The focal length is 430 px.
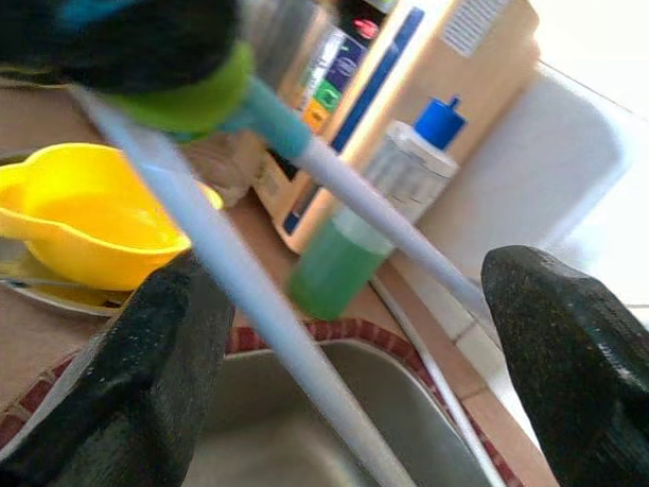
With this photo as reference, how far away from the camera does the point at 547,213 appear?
0.408m

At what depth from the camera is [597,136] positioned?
384 millimetres

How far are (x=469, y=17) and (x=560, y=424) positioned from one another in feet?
1.000

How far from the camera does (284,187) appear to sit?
40.1 centimetres

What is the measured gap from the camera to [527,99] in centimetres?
42.9

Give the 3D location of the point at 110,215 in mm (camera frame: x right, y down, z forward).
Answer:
(-152, -20, 302)

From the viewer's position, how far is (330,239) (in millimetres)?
343

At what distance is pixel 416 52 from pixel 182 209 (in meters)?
0.290

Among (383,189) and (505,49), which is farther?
(505,49)

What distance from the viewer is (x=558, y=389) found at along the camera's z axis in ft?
0.232

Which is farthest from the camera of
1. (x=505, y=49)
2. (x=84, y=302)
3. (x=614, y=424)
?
(x=505, y=49)

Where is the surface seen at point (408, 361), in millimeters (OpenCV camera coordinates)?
(79, 111, 403)

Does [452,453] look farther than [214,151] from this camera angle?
No

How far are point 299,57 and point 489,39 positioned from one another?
0.157 m

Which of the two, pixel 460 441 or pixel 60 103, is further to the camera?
pixel 60 103

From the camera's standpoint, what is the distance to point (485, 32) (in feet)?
1.036

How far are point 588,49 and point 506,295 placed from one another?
418mm

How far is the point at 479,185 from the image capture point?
45.6 cm

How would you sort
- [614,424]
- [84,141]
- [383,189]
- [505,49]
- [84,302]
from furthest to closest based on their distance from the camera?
[84,141] > [505,49] > [383,189] > [84,302] > [614,424]

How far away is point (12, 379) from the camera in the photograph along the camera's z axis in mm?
205

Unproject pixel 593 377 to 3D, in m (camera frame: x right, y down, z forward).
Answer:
(0.039, 0.020, 0.062)

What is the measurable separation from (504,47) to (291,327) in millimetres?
348

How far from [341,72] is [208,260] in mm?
328
